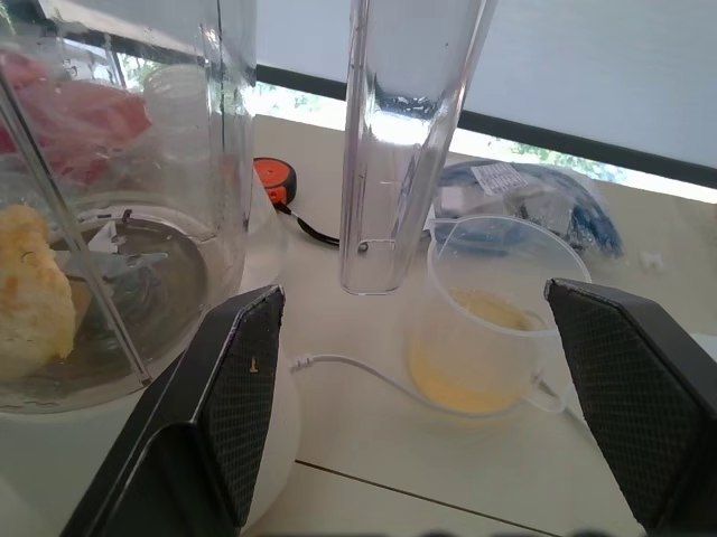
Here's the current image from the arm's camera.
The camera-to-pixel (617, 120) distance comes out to 0.63 m.
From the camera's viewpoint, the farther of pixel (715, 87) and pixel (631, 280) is pixel (715, 87).
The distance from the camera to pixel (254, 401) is 0.08 m.
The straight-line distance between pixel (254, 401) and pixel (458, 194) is 0.37 m.
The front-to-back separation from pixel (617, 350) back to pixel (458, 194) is 0.34 m.
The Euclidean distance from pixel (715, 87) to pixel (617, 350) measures 0.70 m.
